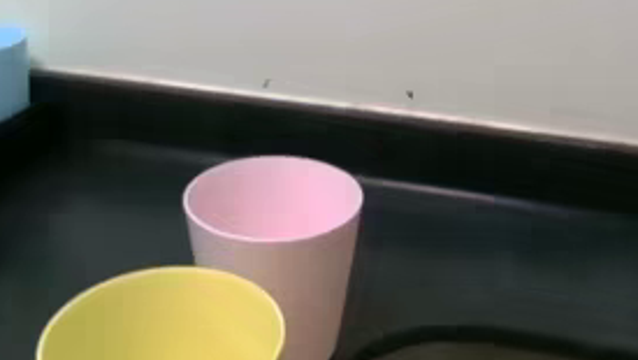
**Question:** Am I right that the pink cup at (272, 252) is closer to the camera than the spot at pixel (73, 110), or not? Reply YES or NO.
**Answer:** YES

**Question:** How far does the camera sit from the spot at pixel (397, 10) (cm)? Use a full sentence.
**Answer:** From where the picture was taken, the spot at pixel (397, 10) is about 48.0 cm away.

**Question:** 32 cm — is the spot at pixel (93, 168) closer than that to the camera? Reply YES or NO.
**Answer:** NO

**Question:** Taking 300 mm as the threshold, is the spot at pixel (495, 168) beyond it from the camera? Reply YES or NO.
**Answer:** YES

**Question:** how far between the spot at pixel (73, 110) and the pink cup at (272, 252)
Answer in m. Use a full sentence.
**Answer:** The actual distance between the spot at pixel (73, 110) and the pink cup at (272, 252) is close to 0.313 m.

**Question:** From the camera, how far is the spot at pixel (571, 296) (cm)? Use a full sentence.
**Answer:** The spot at pixel (571, 296) is at a depth of 40.1 cm.

